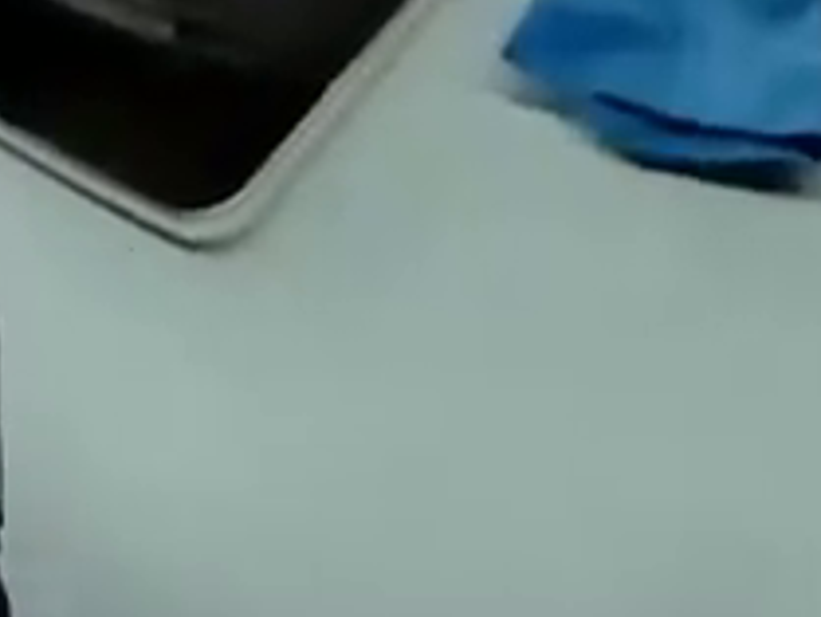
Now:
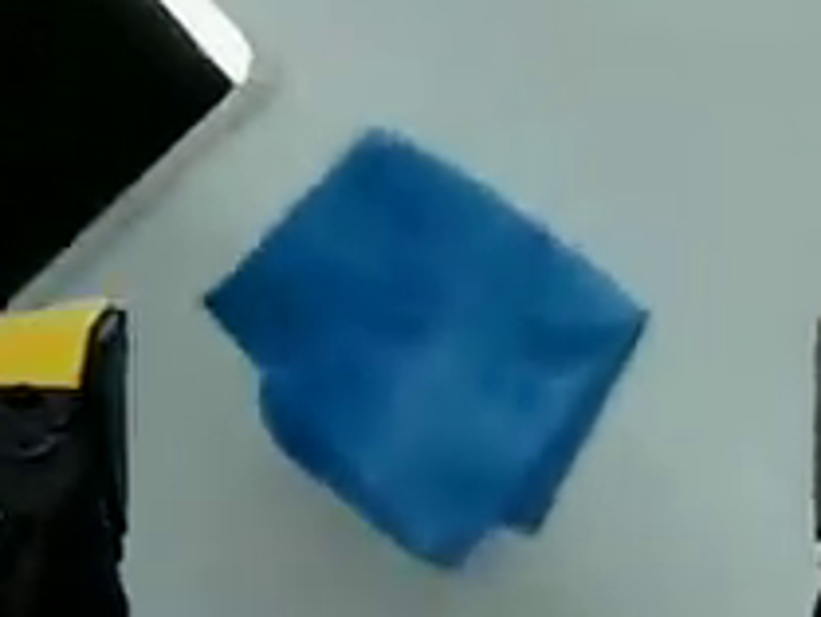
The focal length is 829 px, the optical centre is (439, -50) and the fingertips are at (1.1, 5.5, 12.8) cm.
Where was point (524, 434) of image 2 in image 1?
[810, 50]
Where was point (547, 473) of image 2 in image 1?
out of view
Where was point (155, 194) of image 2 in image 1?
[393, 50]
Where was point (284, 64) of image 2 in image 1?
out of view
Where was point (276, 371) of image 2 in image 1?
[589, 90]
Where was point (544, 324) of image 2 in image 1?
out of view
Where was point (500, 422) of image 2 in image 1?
[788, 50]
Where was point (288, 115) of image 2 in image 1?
out of view
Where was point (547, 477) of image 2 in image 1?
out of view
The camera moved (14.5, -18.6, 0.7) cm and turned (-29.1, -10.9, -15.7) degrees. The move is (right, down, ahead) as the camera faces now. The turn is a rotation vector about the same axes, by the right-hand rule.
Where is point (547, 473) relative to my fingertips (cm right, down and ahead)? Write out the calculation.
In image 1: out of view, so can't triangulate
Depth by eye ≈ 20.5 cm
Right of the camera ≈ 3.2 cm
Down from the camera ≈ 15.2 cm
Offset = (right, down, depth) - fingertips = (3.2, 15.2, 20.5) - (1.1, 5.5, 12.8) = (2.1, 9.7, 7.7) cm
If I closed now, would that point be between the fingertips? no
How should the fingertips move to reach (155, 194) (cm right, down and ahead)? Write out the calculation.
In image 1: (393, 50)
Lens distortion: large, but it has little effect on this depth
Without the rotation = (393, 50) rotated by (29.1, 10.9, 15.7) degrees = (590, -380)
Parallax in y = -380 - 194 = -574 px
Pixels from centre = -380 - (-50) = -330 px
Depth = (focal length * move down - pixels from centre * move ahead) / parallax = (829 * (-18.6) - (-330) * 0.7) / (-574) = (-15419.4 - (-231)) / (-574) = -15188.4 / (-574) = 26.5 cm
Right of the camera ≈ -9.8 cm
Down from the camera ≈ 8.4 cm
Offset = (right, down, depth) - fingertips = (-9.8, 8.4, 26.5) - (1.1, 5.5, 12.8) = (-10.9, 2.9, 13.7) cm
If I closed now, would that point be between the fingertips? no
